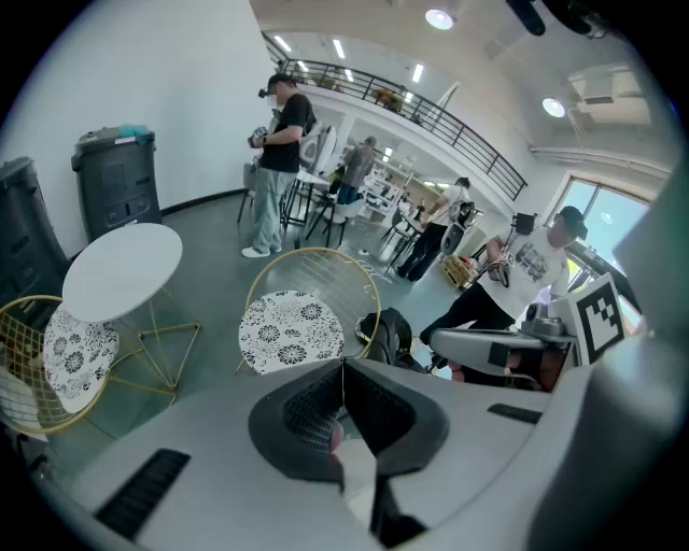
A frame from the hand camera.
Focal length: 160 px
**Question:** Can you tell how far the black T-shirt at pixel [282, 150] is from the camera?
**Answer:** The z-distance from the camera to the black T-shirt at pixel [282, 150] is 96.7 cm.

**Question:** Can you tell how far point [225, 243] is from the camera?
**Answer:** The z-distance from the camera to point [225, 243] is 148.7 cm.

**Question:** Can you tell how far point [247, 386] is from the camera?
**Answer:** The z-distance from the camera to point [247, 386] is 6.3 cm.

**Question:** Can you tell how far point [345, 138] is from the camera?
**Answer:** The z-distance from the camera to point [345, 138] is 352.1 cm.

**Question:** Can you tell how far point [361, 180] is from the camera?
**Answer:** The z-distance from the camera to point [361, 180] is 251.6 cm.

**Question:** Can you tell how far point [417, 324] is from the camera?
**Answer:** The z-distance from the camera to point [417, 324] is 191.0 cm.

